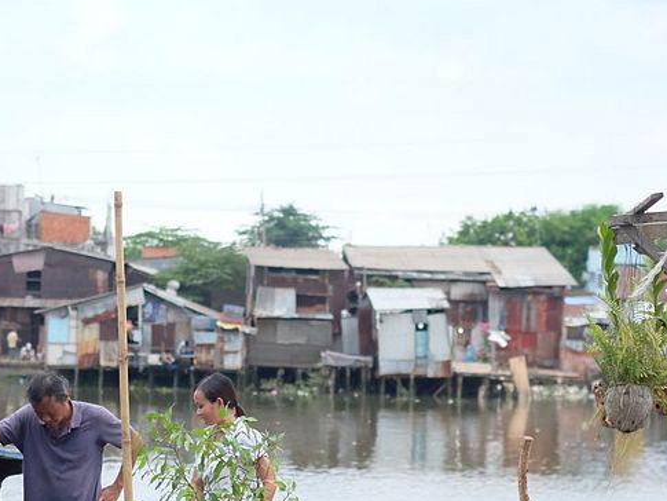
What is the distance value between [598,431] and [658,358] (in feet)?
116

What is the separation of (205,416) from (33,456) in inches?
60.7

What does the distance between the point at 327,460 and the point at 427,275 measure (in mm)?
19909

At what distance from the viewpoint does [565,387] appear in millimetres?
53029

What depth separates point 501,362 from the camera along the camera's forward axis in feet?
173

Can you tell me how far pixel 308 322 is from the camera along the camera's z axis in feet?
168

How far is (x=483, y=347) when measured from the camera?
52.8m

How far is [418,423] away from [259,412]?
4729 mm

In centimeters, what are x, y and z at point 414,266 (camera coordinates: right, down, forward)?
(283, 56, 5297)

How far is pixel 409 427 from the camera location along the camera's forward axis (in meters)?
42.1

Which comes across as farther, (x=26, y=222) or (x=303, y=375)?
(x=26, y=222)

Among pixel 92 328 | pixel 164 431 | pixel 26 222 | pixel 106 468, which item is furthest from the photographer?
pixel 26 222

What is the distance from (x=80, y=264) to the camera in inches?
2045

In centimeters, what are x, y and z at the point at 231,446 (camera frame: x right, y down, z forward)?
(-44, 85, 654)

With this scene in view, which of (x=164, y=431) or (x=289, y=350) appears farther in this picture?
(x=289, y=350)

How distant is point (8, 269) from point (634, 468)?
25.8 metres

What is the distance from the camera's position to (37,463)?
8.14m

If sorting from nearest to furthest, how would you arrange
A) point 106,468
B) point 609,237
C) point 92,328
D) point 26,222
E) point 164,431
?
point 164,431
point 609,237
point 106,468
point 92,328
point 26,222

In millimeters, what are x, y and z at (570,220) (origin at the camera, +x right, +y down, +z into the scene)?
(9760, -1205, 63000)

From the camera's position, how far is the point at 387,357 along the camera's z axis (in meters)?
50.5

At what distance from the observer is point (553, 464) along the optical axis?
33.8 metres

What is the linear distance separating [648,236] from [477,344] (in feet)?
148

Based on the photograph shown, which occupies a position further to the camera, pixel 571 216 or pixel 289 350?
pixel 571 216
